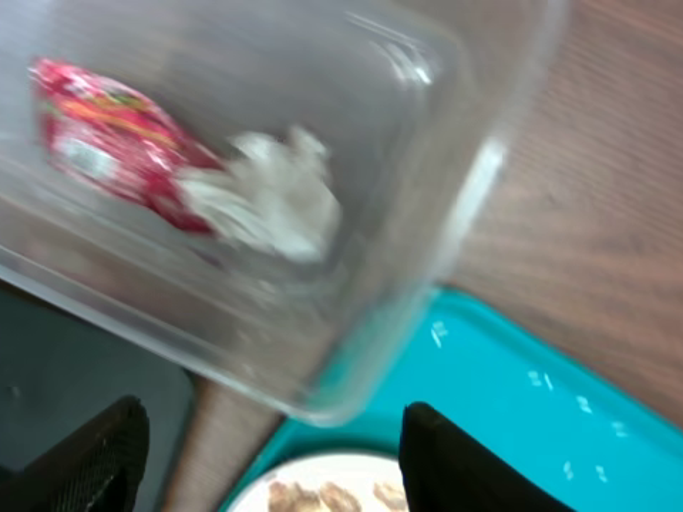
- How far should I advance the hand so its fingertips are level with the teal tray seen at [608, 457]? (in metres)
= 0.120
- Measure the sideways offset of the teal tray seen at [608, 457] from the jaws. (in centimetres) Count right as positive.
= 19.6
